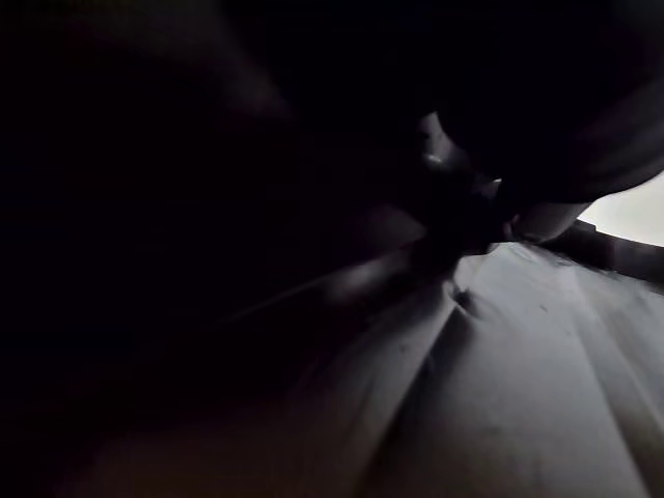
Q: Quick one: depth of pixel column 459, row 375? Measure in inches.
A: about 3.5 in
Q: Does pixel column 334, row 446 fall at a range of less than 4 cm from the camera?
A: no
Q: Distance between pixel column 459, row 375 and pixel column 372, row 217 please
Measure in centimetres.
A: about 4.9 cm
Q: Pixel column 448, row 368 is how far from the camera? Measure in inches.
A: about 3.6 in
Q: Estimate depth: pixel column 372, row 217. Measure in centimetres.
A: about 9.0 cm
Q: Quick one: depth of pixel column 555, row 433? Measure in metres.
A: about 0.080 m
